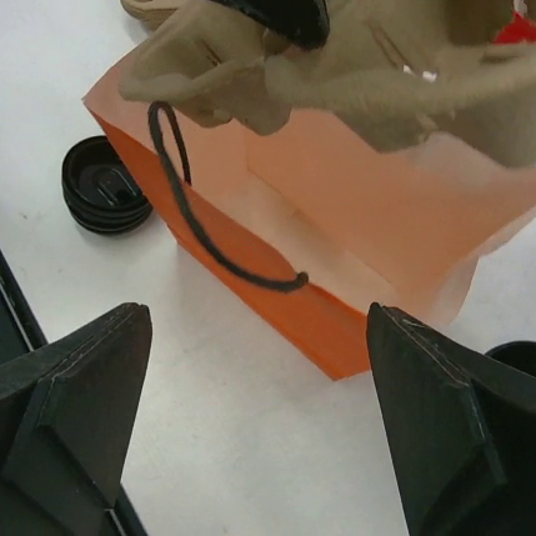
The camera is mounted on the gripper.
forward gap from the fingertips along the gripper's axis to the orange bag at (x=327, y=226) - 234 mm
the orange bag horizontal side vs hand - right
